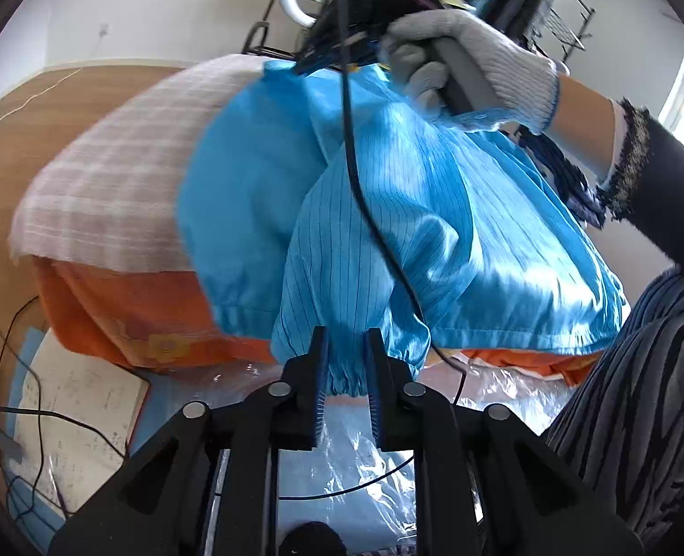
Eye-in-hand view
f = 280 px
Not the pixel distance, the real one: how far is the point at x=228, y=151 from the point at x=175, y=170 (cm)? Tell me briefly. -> Taking depth into account, the point at x=228, y=151 and the point at x=175, y=170 are 4.2 centimetres apart.
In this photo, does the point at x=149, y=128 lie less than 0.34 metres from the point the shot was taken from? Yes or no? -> yes
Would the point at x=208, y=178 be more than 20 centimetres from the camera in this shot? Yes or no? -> no
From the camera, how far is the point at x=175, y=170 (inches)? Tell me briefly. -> The point at x=175, y=170 has a depth from the camera of 6.4 inches.
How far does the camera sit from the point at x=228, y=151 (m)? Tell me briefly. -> The depth of the point at x=228, y=151 is 0.170 metres.
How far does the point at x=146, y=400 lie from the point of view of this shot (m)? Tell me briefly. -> The point at x=146, y=400 is at a depth of 0.288 metres.
